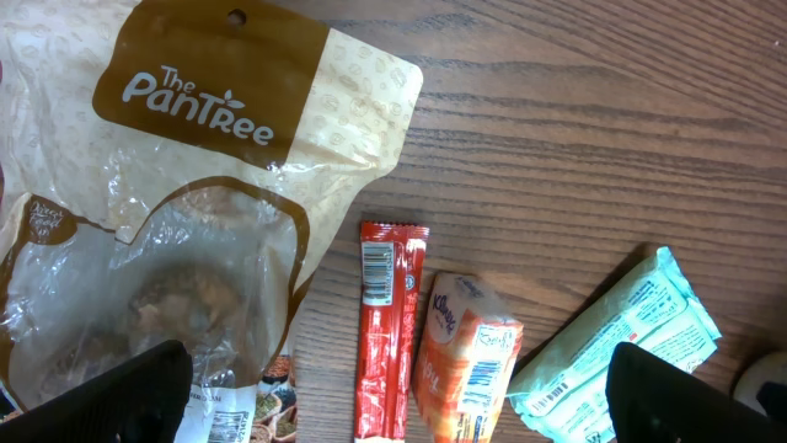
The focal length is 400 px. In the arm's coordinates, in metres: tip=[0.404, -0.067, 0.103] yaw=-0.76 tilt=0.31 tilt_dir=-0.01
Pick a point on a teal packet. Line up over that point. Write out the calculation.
Teal packet: at (648, 314)
Where the gripper would land: (341, 237)
Gap right in the image ~ 0.169 m
Gap up in the image ~ -0.048 m
Image right, in the arm's axes = (cos(yaw), sin(yaw)) = (cos(-0.76), sin(-0.76)) = (0.725, -0.689)
Image up, in the arm's axes = (-sin(yaw), cos(yaw)) = (0.689, 0.725)
Move = gap right * image right + gap up * image up = 0.169 * (0.725, -0.689) + (-0.048) * (0.689, 0.725) = (0.089, -0.151) m
New position = tip + move = (0.404, -0.067) + (0.089, -0.151) = (0.493, -0.218) m
Length of the move = sqrt(0.089**2 + (-0.151)**2) = 0.175 m
Already lined up (within 0.02 m)? 0.175 >= 0.02, so no
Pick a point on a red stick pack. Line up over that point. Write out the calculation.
Red stick pack: at (391, 241)
Where the gripper would land: (341, 237)
Gap right in the image ~ 0.023 m
Gap up in the image ~ -0.001 m
Image right, in the arm's axes = (cos(yaw), sin(yaw)) = (cos(-0.76), sin(-0.76)) = (0.725, -0.689)
Image up, in the arm's axes = (-sin(yaw), cos(yaw)) = (0.689, 0.725)
Move = gap right * image right + gap up * image up = 0.023 * (0.725, -0.689) + (-0.001) * (0.689, 0.725) = (0.016, -0.017) m
New position = tip + move = (0.404, -0.067) + (0.016, -0.017) = (0.420, -0.084) m
Length of the move = sqrt(0.016**2 + (-0.017)**2) = 0.023 m
Already lined up (within 0.02 m)? 0.023 >= 0.02, so no
